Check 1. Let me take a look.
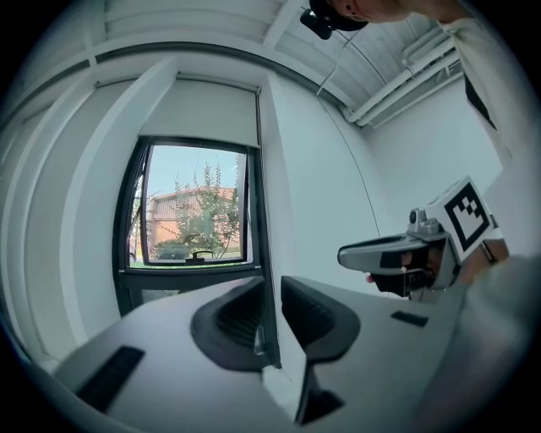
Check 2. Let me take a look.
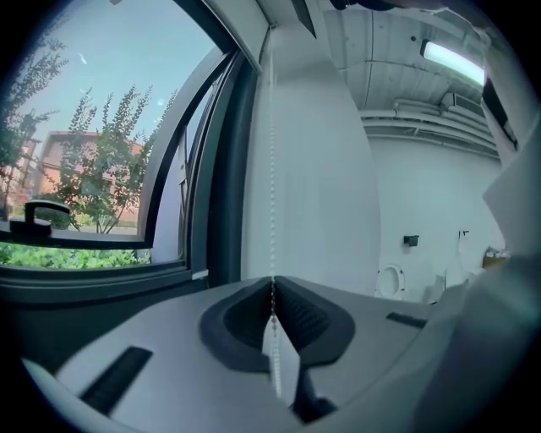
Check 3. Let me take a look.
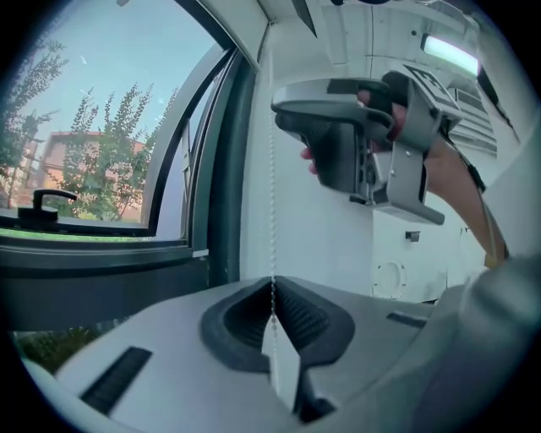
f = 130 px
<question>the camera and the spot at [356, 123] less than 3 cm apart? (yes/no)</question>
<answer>No</answer>
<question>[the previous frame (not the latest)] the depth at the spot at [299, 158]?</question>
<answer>Approximately 21.0 cm</answer>
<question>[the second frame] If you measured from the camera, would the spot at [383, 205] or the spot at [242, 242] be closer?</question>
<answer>The spot at [242, 242]</answer>
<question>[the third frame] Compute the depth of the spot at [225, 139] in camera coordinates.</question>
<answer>Approximately 23.9 cm</answer>
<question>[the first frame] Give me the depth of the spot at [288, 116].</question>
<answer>Approximately 64.9 cm</answer>
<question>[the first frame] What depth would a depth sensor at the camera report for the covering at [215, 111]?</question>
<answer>Approximately 67.2 cm</answer>
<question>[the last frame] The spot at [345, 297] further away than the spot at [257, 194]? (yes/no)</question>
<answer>No</answer>
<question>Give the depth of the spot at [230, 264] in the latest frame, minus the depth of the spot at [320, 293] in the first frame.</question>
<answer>14.2 cm</answer>
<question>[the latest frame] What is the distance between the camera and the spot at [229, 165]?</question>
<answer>Approximately 23.0 cm</answer>
